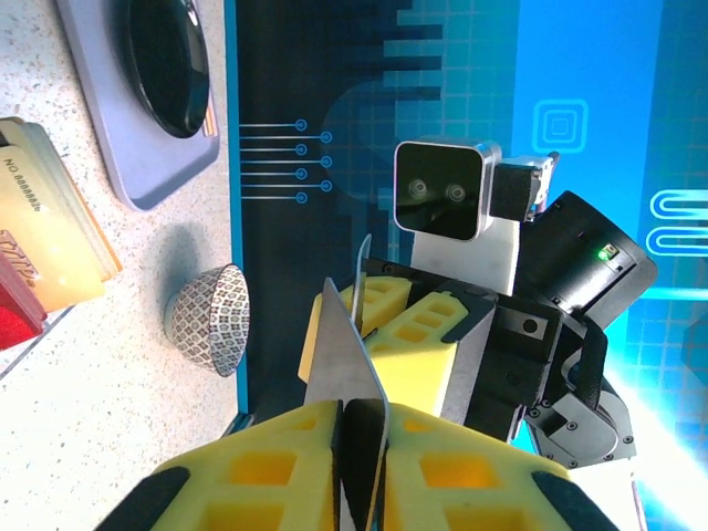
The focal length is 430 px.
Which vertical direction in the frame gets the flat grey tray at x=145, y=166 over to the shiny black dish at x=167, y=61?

up

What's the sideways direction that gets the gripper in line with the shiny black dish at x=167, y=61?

left

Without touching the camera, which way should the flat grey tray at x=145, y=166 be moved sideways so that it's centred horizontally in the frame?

right

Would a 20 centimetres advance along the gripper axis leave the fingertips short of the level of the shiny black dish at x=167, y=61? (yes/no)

Yes

